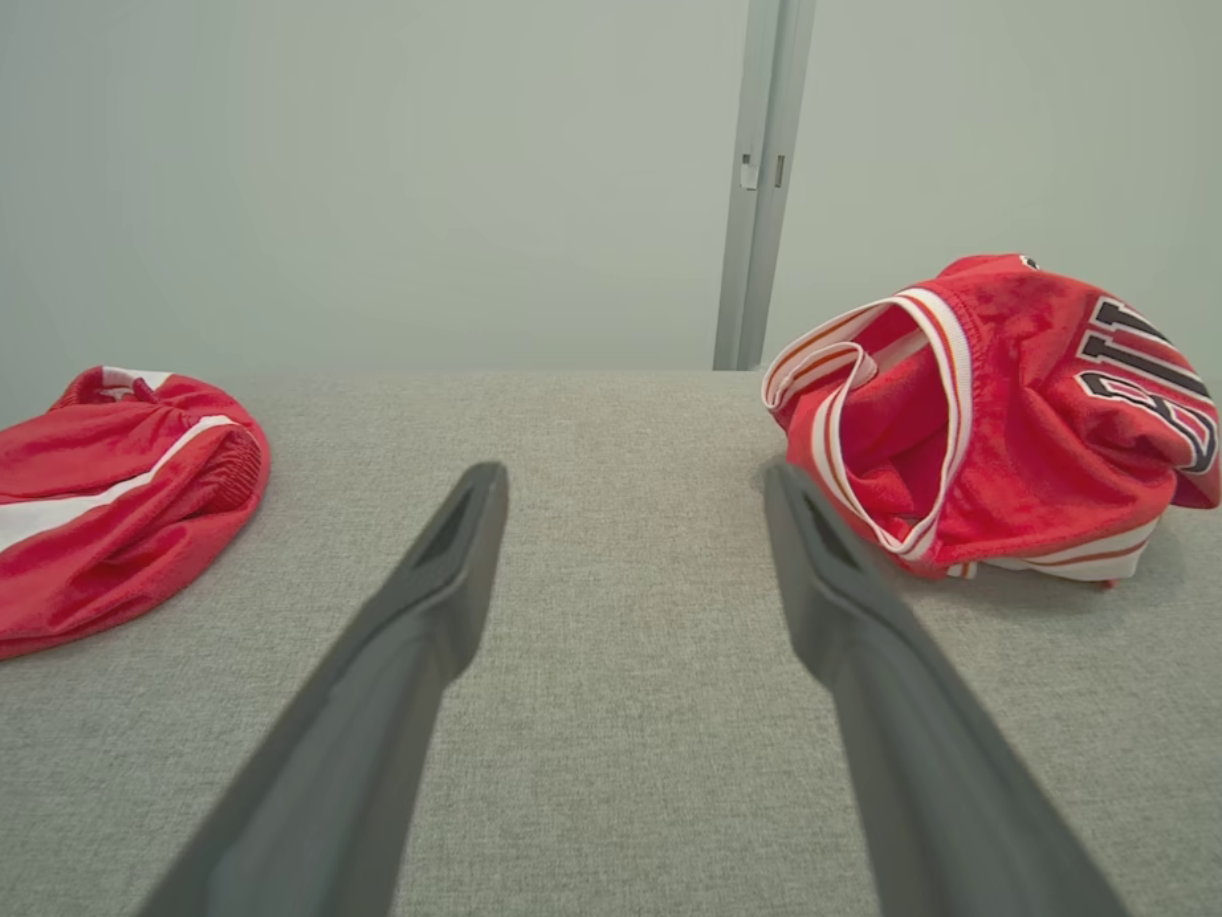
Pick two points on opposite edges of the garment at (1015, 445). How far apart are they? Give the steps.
Physical span ≈ 15.0 cm
Opposite edges: (893, 296), (1124, 576)
Span in the image = √((1124 − 893)² + (576 − 296)²) = 363 px
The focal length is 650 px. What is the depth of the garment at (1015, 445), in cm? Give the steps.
Depth = focal length × physical span / span in the image = 650 × 15.0 / 363 = 26.9 cm
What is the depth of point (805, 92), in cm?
70.6
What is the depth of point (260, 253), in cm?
74.3
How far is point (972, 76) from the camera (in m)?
0.703
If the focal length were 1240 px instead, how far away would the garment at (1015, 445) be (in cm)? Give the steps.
Depth = focal length × physical span / span in the image = 1240 × 15.0 / 363 = 51.2 cm
